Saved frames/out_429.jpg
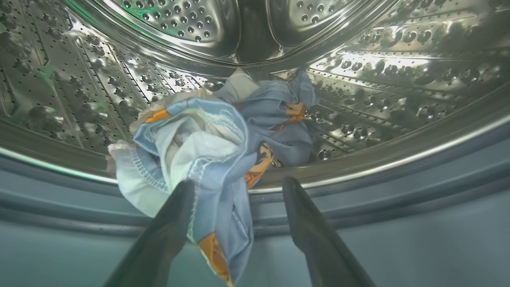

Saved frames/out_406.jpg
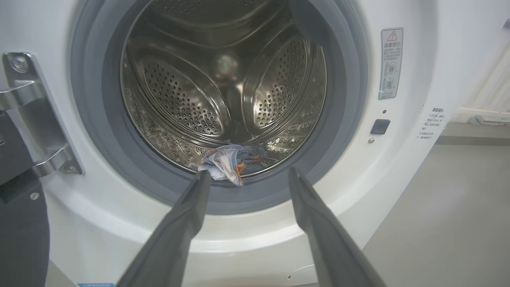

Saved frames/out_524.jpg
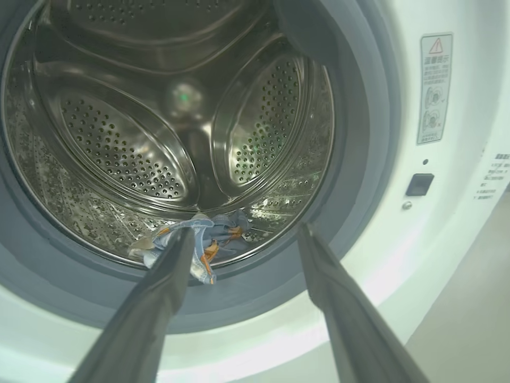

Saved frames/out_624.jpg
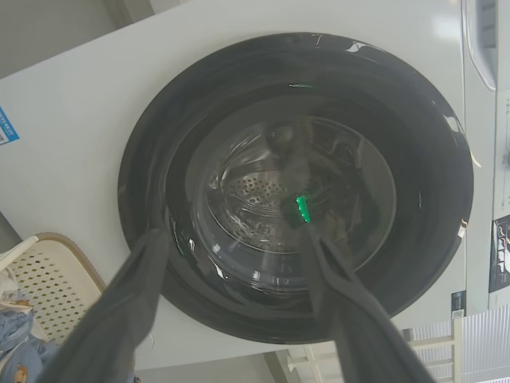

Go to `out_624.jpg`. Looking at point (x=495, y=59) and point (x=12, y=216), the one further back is point (x=12, y=216).
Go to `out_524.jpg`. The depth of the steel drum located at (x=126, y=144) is 505 mm.
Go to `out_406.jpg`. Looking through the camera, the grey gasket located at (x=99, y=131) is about 219 mm away.
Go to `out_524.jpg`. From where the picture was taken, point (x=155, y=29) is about 434 mm away.
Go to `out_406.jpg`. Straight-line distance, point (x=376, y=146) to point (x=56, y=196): 449 mm.
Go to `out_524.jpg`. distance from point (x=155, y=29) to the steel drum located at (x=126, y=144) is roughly 206 mm
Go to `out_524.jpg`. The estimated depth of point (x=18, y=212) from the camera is 214 mm.
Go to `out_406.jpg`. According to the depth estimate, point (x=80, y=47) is 173 mm from the camera.
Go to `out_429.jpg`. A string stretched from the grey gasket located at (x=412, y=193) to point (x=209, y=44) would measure 346 mm.
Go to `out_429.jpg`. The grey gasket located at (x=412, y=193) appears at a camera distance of 120 mm.
